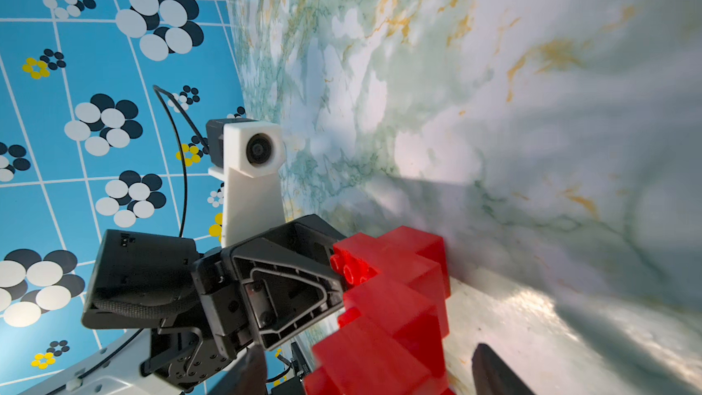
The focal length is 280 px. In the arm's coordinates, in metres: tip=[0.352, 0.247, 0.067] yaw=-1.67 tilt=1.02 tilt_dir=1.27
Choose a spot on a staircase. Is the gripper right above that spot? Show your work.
Staircase: at (392, 346)
Where the gripper would land: (363, 360)
Offset right in the picture ≈ 0.007 m
Offset up in the picture ≈ 0.009 m
Picture right, in the arm's axes = (cos(yaw), sin(yaw)) = (cos(-1.67), sin(-1.67)) = (-0.099, -0.995)
Picture up, in the arm's axes = (-sin(yaw), cos(yaw)) = (0.995, -0.099)
Move = offset right × picture right + offset up × picture up = 0.007 × (-0.099, -0.995) + 0.009 × (0.995, -0.099) = (0.008, -0.008) m
New position = tip + move = (0.352, 0.247) + (0.008, -0.008) = (0.360, 0.239) m
Length of the move = √(0.008² + (-0.008)²) = 0.011 m
Lined up (within 0.02 m)? 0.011 < 0.02, so yes
